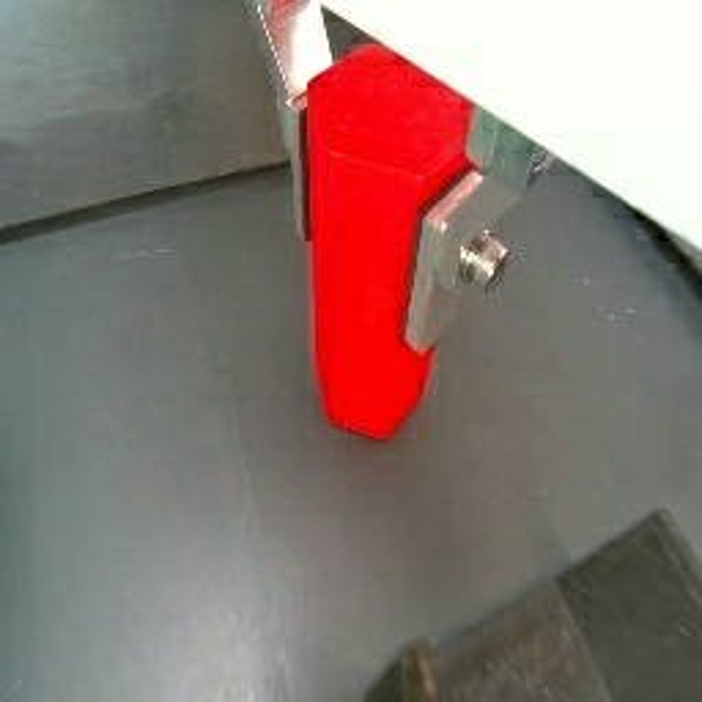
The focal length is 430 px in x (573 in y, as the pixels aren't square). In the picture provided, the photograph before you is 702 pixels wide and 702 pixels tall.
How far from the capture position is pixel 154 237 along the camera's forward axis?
23.4 cm

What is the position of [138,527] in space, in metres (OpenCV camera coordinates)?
(-0.080, 0.051, 0.166)

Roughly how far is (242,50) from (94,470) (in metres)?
0.181

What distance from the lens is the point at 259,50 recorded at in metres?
0.241

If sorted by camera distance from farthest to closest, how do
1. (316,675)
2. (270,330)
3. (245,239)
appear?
(245,239), (270,330), (316,675)

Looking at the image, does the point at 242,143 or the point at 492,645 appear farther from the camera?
the point at 242,143

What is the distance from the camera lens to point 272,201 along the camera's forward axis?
0.823ft

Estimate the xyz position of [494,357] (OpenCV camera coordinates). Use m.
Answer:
(0.074, 0.001, 0.209)

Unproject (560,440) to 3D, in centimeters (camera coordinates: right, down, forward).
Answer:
(9.8, 2.9, 19.1)

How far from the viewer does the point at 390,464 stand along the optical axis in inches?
7.19

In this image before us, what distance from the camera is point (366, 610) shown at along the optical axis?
0.516 feet

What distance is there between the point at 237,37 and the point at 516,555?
0.240 metres

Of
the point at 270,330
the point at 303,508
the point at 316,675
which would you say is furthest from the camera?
the point at 270,330

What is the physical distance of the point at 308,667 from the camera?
5.84 inches

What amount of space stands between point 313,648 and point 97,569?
84 mm

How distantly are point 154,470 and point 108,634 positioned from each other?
1.85 inches

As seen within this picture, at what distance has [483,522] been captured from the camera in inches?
6.82

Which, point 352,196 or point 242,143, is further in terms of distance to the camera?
point 242,143

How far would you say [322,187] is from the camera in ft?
0.410

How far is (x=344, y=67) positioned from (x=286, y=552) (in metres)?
0.131

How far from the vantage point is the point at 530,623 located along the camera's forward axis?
0.151m

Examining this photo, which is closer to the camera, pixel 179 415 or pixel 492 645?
pixel 492 645

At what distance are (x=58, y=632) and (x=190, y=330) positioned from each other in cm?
10.4
